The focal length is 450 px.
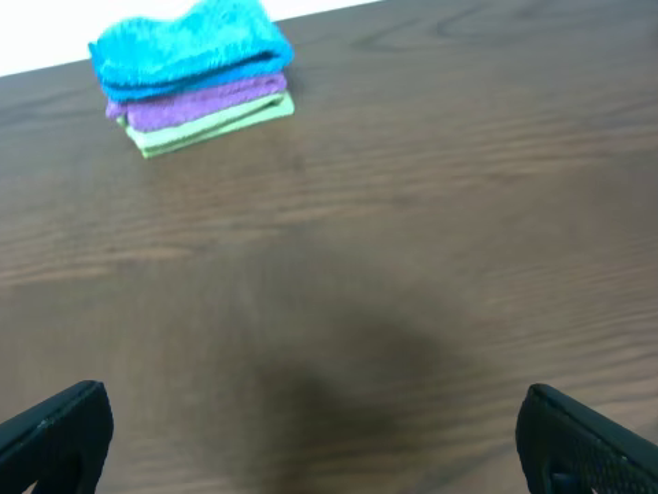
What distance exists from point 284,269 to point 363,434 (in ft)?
0.41

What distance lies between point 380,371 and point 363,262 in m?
0.08

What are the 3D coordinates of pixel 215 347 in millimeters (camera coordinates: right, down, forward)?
(-74, 65, 286)

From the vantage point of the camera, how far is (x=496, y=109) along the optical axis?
1.373 ft

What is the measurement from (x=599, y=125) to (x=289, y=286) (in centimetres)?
30.6

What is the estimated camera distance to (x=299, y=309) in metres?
0.30

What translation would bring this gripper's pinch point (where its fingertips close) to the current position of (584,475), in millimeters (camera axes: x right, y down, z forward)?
(48, 4, -19)

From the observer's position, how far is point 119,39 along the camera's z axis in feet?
1.24

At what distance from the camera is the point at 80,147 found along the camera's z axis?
429 mm

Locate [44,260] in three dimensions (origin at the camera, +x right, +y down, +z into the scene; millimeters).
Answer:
(-226, 10, 341)

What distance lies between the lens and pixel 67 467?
3.16 inches

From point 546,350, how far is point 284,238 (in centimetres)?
19.1

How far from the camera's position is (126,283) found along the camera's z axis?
322 mm

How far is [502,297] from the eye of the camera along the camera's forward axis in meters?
0.30

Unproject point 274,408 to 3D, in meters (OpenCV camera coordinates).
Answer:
(-0.032, 0.094, 0.260)

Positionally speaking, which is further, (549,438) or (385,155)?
(385,155)

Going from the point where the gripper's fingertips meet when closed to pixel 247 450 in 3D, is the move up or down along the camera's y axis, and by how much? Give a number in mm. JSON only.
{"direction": "down", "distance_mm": 80}

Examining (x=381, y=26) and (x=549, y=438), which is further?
(x=381, y=26)

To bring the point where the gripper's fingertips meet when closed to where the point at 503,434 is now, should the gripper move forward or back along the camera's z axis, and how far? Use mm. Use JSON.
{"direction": "forward", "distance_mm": 149}

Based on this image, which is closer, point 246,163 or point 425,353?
point 425,353

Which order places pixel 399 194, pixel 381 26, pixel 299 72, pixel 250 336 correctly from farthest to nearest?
pixel 381 26, pixel 299 72, pixel 399 194, pixel 250 336

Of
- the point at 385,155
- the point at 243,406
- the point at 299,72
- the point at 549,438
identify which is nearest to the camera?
the point at 549,438

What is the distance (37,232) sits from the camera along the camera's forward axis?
360mm

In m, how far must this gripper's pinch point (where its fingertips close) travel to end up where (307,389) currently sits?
0.18

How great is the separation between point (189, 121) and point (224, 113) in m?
0.03

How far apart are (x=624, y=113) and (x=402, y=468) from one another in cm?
36.4

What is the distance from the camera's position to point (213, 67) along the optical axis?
0.36 meters
